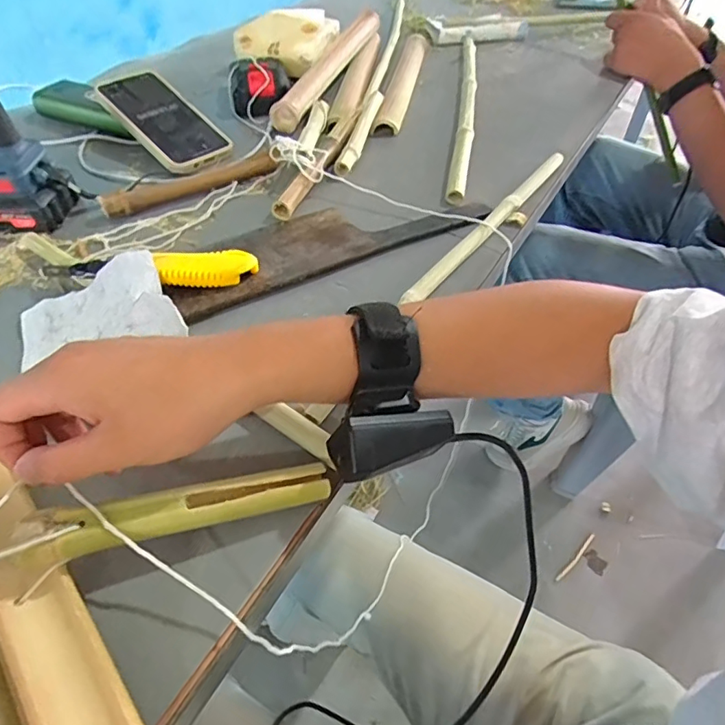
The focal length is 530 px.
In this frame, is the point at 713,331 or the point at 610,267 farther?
the point at 610,267

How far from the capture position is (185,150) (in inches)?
23.20

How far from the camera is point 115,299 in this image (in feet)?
1.333

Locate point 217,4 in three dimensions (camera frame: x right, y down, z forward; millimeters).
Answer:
(-390, -965, 1422)

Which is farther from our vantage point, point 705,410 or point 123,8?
point 123,8

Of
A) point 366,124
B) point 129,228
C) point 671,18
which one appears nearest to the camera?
point 129,228

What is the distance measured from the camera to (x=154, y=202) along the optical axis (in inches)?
20.62

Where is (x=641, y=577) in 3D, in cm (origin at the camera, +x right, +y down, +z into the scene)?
(57.6, 44.4, 108.8)

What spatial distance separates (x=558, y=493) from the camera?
1.219m

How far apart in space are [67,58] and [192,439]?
130.9 cm

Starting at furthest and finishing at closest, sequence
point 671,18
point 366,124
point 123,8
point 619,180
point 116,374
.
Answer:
point 123,8, point 619,180, point 671,18, point 366,124, point 116,374

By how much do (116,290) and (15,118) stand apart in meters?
0.415

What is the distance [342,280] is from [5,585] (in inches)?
12.13

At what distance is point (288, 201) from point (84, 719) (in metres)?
0.424

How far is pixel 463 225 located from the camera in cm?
50.5

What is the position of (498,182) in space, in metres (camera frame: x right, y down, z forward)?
(0.144, -0.192, 0.561)

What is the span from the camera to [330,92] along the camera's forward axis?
701mm

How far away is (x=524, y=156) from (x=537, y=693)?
0.551m

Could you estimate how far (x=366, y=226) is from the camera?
542 millimetres

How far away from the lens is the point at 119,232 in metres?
0.504

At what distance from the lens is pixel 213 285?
0.433 meters

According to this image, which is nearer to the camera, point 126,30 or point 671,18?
point 671,18

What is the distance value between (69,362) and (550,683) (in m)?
0.461
